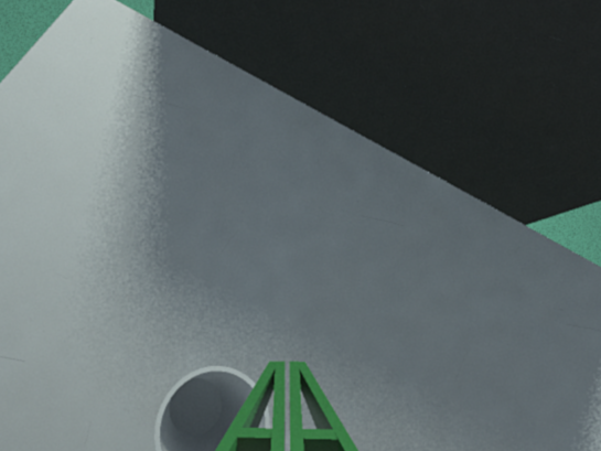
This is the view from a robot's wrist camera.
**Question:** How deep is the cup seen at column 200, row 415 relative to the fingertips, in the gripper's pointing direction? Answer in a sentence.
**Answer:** The remaining forward travel before the fingers are even with the cup seen at column 200, row 415 is 221 mm.

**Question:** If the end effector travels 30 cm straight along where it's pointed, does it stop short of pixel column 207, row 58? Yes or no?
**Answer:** Yes

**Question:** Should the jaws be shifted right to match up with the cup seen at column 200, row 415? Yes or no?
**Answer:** No

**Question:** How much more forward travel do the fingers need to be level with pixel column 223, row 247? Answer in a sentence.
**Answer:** Counting only the direction the gripper points, pixel column 223, row 247 is ahead of the jaw tips by 307 mm.

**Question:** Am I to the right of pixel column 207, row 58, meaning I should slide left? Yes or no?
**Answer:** Yes

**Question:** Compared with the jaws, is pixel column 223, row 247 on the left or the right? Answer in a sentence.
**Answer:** The side of the gripper that pixel column 223, row 247 is on is the left.

